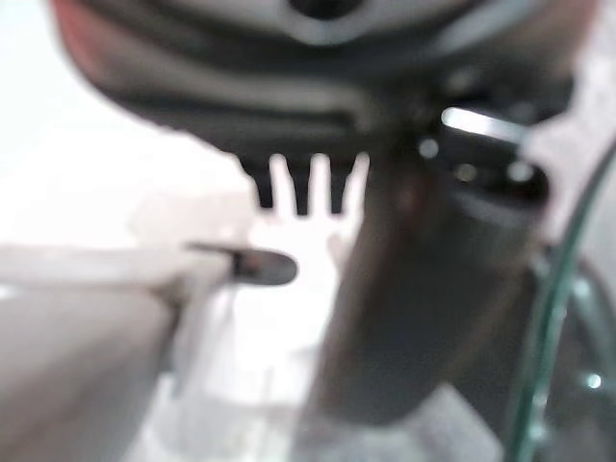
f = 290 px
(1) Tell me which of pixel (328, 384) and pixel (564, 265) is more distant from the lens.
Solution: Pixel (564, 265).
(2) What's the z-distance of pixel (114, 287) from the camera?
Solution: 10.6 cm.
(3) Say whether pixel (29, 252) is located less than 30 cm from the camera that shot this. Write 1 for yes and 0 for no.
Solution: 1
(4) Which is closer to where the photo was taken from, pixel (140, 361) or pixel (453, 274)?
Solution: Pixel (453, 274).
